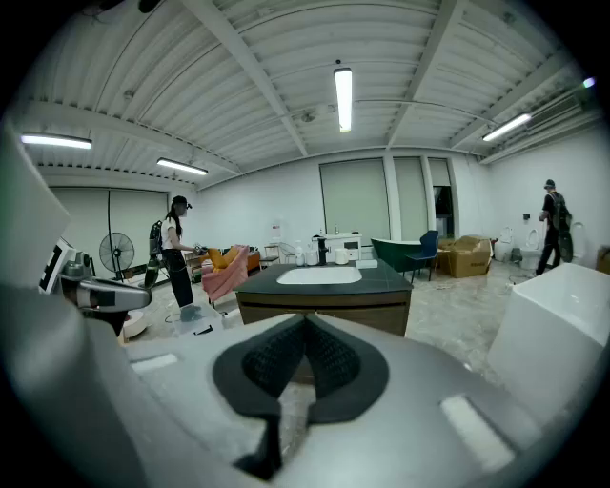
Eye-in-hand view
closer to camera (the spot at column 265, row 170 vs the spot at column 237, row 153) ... the spot at column 237, row 153
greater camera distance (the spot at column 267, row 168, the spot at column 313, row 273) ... the spot at column 267, row 168
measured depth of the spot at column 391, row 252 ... 249 cm
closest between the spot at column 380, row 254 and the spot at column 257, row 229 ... the spot at column 380, row 254
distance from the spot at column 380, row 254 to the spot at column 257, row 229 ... 308 cm
